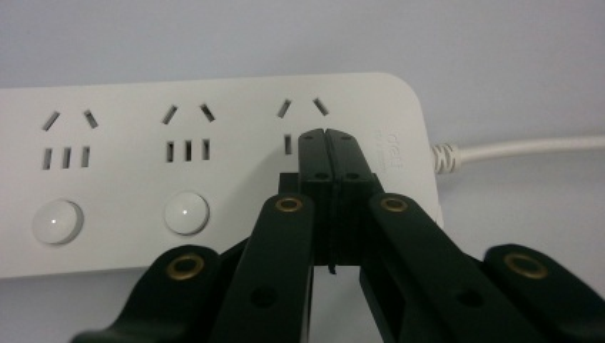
### Give me the signed offset of the round switch button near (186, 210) from the camera along each of the axes x right, y down, z forward, in millimeters.
-40, 13, 105

### Where would the white power strip be in the camera's coordinate system (x right, y down, z forward)? Give x, y, z in millimeters.
-60, -4, 110

